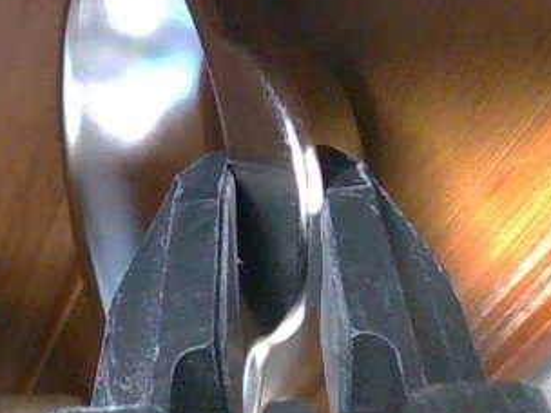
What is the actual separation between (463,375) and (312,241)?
28 millimetres

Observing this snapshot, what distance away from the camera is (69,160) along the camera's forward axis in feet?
0.665

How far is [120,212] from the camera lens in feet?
0.653

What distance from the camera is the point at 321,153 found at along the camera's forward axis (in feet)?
0.329

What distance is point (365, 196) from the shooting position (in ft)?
0.301

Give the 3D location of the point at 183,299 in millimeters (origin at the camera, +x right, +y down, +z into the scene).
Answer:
(-10, 10, 79)

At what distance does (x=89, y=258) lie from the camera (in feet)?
0.689

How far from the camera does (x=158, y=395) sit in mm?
70

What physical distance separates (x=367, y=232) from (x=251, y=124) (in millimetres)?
23

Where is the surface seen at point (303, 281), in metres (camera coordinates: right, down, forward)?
(0.004, 0.010, 0.099)

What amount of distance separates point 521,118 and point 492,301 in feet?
0.108

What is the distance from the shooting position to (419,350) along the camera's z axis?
0.074 metres

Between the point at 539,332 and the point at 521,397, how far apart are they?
0.218 ft

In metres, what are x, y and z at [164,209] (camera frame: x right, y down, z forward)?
(-0.015, 0.000, 0.096)

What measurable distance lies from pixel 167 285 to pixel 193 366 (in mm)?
12

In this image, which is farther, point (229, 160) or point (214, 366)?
point (229, 160)

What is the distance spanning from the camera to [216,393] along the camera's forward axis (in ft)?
0.233

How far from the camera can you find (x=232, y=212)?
95 mm

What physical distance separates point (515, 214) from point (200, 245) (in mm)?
68
